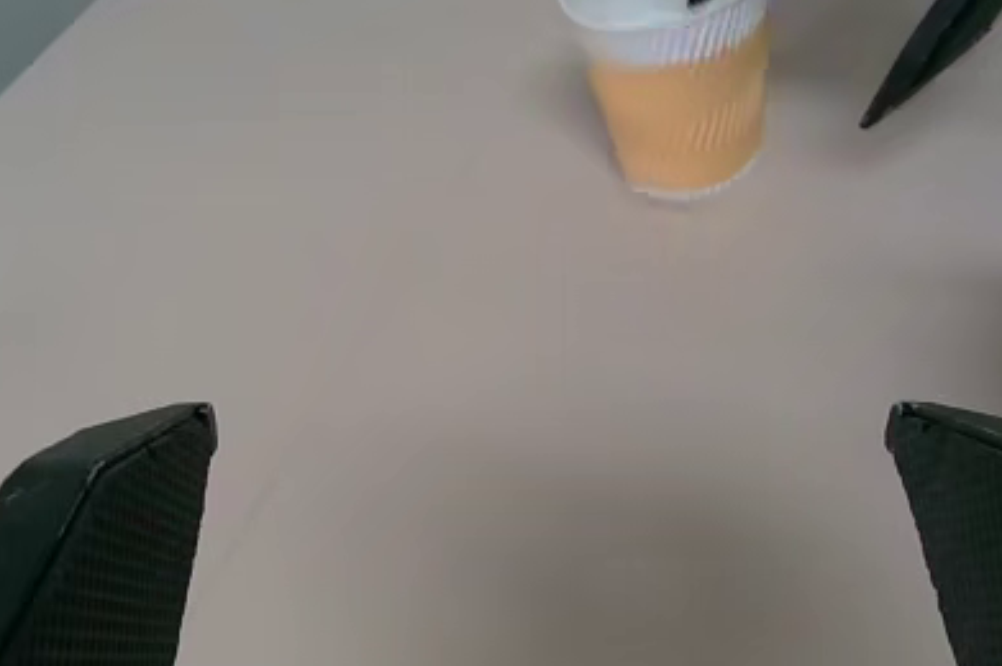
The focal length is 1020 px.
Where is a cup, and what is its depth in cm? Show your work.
Position in the image: (680, 73)
Edge pixels: (584, 49), (766, 57)
Size in the image = √((766 - 584)² + (57 - 49)²) = 182 px
Physical size ≈ 6.5 cm
Distance from the camera = focal length × physical size / size in the image = 1020 × 6.5 / 182 = 36.4 cm
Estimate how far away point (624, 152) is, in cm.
39.7
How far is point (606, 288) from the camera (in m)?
0.38
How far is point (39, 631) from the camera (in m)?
0.07
